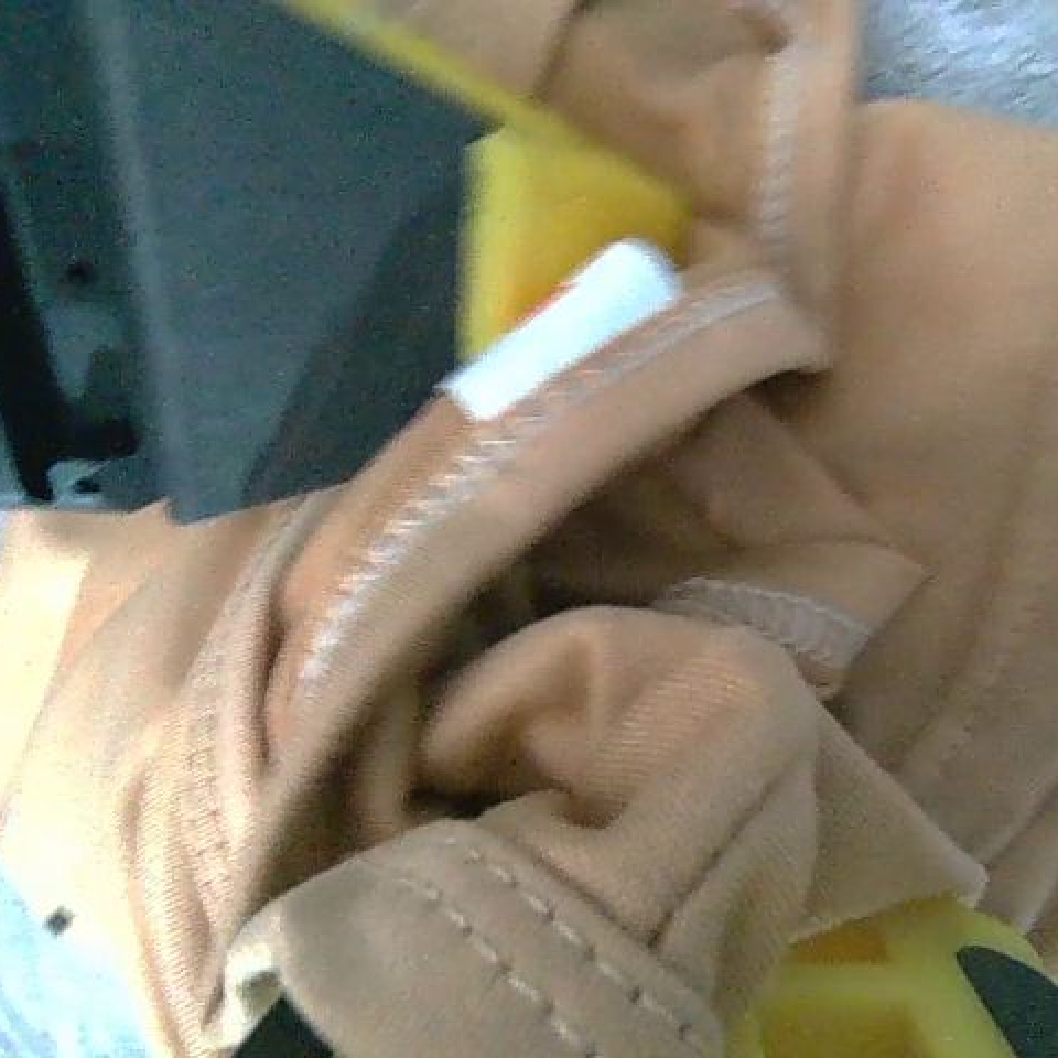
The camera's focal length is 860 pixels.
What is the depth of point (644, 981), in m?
0.06
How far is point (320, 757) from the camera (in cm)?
7.9
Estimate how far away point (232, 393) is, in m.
0.09
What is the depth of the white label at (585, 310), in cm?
9.1
